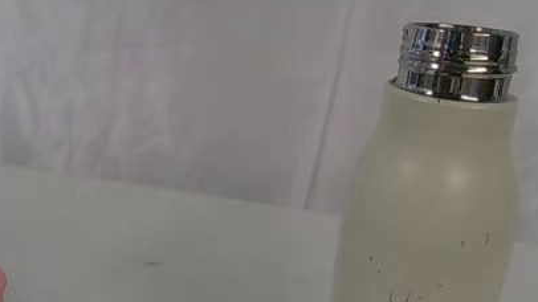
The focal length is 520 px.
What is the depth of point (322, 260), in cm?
47.9
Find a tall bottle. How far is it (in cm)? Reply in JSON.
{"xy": [431, 216], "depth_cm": 19.3}
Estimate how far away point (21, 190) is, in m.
0.585
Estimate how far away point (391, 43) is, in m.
0.557
